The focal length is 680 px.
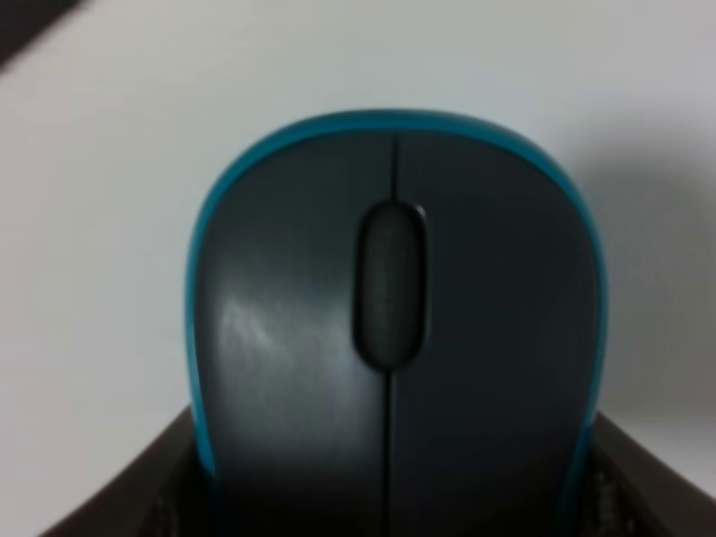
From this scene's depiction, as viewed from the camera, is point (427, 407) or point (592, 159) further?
point (592, 159)

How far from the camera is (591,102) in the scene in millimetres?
183

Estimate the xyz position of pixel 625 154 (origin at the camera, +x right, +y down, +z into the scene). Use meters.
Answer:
(0.072, -0.031, 0.187)

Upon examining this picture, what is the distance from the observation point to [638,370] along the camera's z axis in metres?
0.215

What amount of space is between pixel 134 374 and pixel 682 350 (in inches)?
7.12

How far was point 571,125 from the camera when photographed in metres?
0.186

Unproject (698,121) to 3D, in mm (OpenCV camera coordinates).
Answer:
(89, -39, 181)

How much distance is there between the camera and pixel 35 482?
0.886 feet

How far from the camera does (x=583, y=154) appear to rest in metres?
0.189

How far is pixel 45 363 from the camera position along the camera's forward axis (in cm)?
24.4

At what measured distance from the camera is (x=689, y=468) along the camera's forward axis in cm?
22.8

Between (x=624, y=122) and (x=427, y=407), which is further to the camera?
(x=624, y=122)

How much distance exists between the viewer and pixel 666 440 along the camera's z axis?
0.737 feet

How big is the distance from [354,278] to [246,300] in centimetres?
1.4

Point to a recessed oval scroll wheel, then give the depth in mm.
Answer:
(389,283), 86 mm

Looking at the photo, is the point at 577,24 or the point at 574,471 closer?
the point at 574,471

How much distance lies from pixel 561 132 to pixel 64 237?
156 mm

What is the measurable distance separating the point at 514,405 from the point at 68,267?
182 millimetres

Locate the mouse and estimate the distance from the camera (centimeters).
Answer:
(393, 337), 8.6 centimeters
